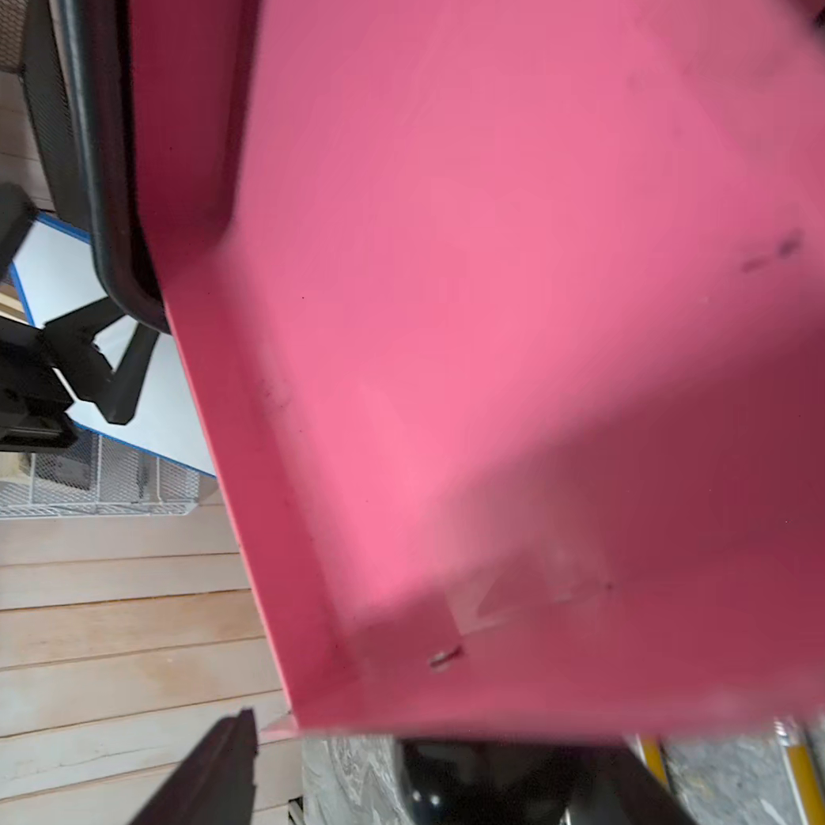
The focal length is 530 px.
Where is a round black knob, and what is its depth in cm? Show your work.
Position in the image: (478, 802)
Endpoints: (401, 801), (567, 807)
Size in the image = √((567 - 401)² + (807 - 801)²) = 166 px
True size ≈ 2.6 cm
Distance from the camera = focal length · true size / size in the image = 530 · 2.6 / 166 = 8.3 cm
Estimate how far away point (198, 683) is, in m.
0.719
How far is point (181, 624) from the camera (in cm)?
72.8
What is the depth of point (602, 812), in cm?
7.8
